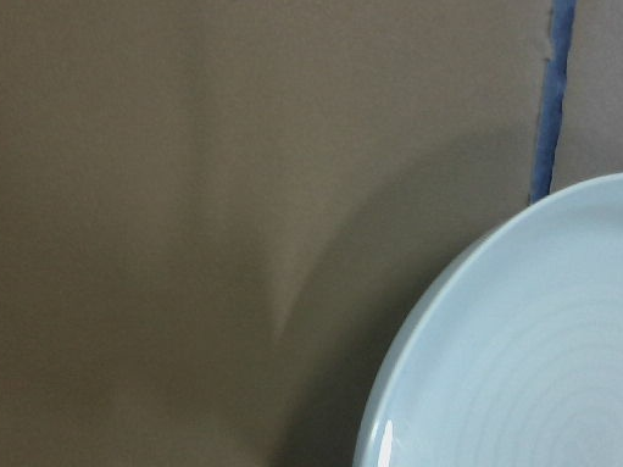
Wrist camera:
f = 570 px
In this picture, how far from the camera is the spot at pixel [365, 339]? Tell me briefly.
Depth: 16.9cm.
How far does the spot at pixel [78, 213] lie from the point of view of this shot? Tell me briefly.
Close to 13.8cm.
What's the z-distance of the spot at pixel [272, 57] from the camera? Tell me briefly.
Roughly 15.1cm from the viewpoint.
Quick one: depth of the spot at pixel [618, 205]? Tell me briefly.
Close to 17.5cm.
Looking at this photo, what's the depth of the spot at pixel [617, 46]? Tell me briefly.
Looks like 19.5cm.
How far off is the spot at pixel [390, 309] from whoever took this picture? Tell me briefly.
About 17.1cm.
